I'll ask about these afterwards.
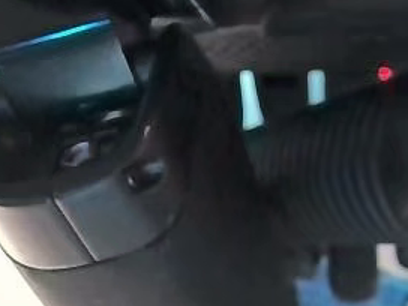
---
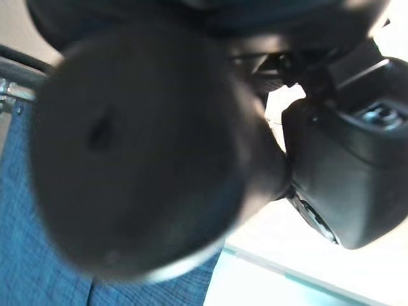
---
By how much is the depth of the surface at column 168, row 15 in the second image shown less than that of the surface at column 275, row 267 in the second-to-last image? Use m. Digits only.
0.029
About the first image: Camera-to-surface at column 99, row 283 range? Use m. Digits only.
0.060
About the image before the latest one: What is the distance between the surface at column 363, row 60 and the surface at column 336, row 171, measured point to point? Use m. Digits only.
0.018
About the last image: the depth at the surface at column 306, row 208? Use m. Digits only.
0.093
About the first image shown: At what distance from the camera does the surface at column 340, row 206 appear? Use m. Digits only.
0.068
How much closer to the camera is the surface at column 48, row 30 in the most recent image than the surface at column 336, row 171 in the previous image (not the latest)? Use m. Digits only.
0.023
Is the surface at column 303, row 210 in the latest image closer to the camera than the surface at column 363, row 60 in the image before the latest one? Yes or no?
no
